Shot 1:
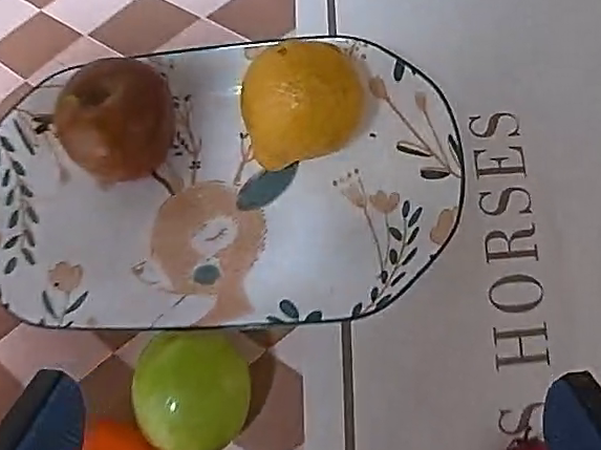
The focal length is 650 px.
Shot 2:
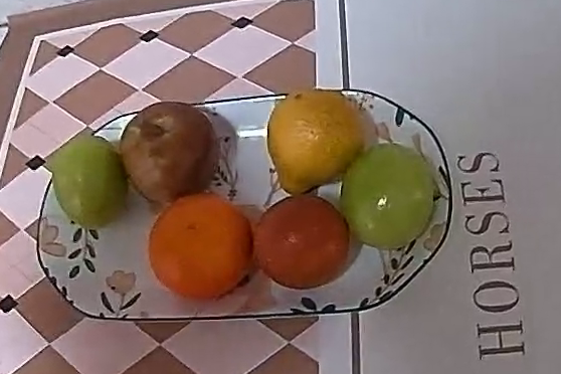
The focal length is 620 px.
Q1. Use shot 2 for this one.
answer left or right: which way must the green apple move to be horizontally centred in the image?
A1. left

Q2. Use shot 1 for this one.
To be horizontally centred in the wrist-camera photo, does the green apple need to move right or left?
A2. right

